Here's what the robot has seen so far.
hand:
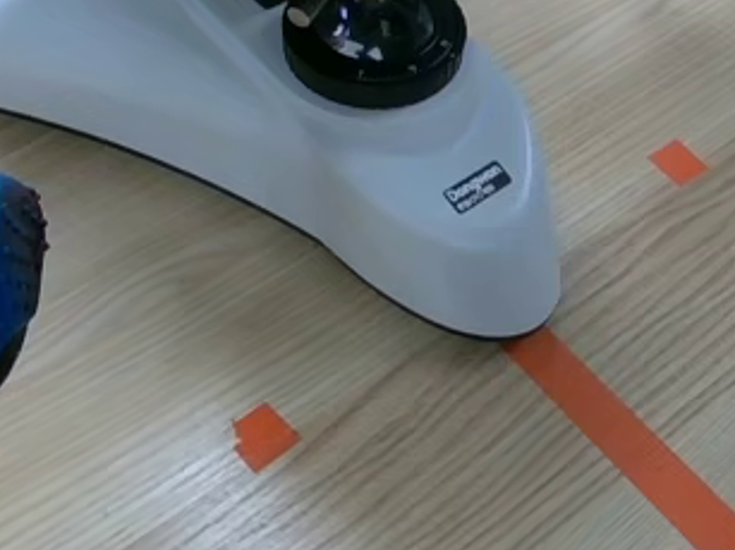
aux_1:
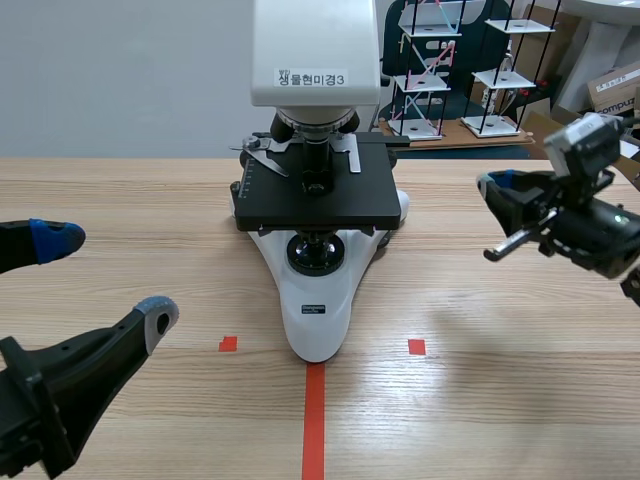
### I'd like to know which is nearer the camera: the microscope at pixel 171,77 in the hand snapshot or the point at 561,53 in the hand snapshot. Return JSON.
{"value": "microscope at pixel 171,77 in the hand snapshot"}

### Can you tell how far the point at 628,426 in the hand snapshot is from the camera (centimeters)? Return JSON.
{"value_cm": 33.3}

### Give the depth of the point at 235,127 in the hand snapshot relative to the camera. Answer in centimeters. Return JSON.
{"value_cm": 33.3}

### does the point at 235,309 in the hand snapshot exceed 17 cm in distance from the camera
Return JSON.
{"value": true}

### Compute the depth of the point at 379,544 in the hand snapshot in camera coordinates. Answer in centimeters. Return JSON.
{"value_cm": 30.6}

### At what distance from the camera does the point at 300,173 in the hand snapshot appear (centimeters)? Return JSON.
{"value_cm": 32.9}

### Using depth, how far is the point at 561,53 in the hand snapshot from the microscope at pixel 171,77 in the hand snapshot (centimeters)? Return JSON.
{"value_cm": 19.5}

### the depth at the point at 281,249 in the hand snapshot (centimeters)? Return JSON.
{"value_cm": 37.1}

